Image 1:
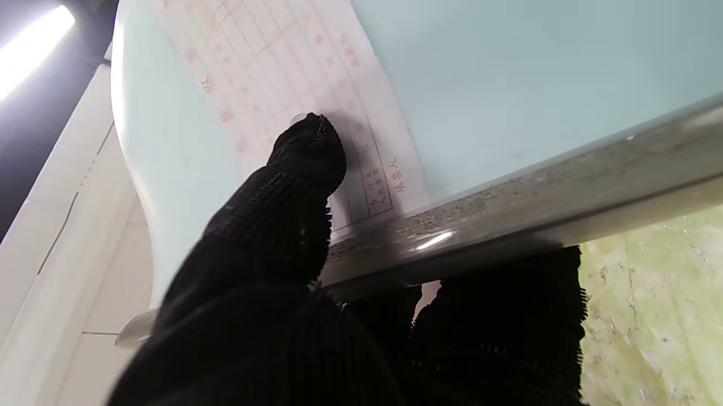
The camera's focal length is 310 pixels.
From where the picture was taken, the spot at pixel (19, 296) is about 65.2 centimetres away.
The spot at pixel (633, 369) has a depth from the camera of 21.9 centimetres.
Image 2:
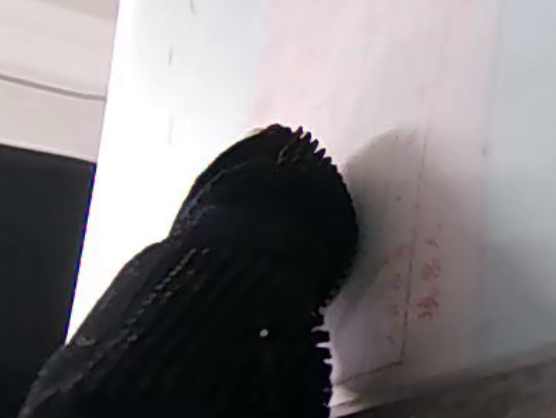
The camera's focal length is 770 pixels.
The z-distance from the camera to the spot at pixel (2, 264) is 209.7 centimetres.
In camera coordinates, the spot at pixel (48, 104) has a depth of 85.7 centimetres.
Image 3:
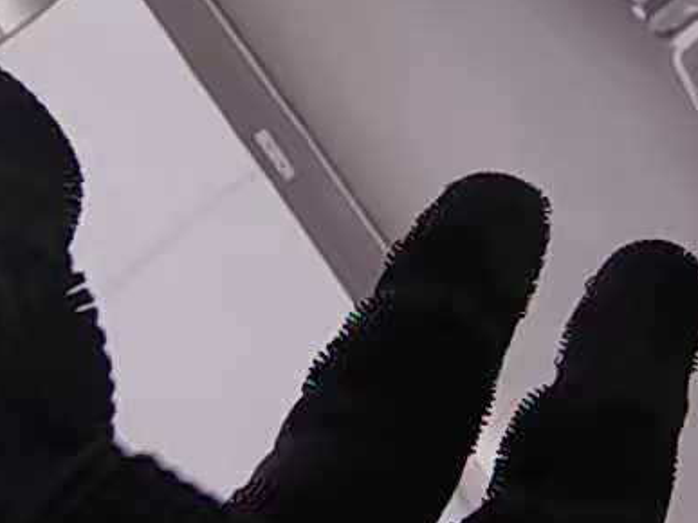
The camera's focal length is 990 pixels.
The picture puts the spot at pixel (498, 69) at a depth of 76.9 centimetres.
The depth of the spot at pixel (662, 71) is 73.8 centimetres.
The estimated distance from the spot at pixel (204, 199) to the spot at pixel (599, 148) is 32.1 centimetres.
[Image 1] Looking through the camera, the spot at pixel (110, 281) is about 66.6 centimetres away.
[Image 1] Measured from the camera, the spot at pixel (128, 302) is 65.1 centimetres away.
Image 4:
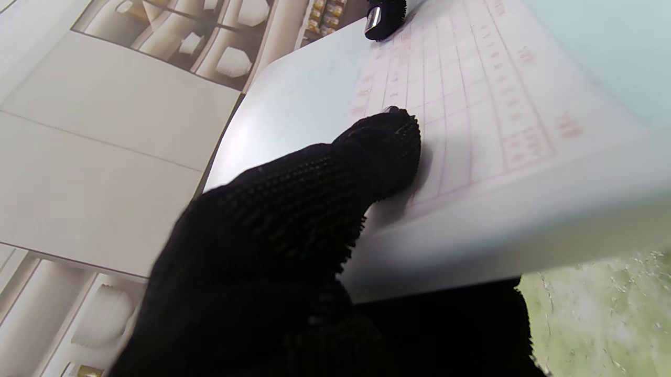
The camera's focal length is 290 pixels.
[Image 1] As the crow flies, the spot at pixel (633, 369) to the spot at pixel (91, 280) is 89.9 centimetres.
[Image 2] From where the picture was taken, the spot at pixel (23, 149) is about 90.9 centimetres away.
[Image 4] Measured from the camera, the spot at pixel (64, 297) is 50.3 centimetres away.
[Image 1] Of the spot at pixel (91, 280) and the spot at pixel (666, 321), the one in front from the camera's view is the spot at pixel (666, 321).
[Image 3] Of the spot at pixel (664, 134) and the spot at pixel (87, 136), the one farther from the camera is the spot at pixel (87, 136).
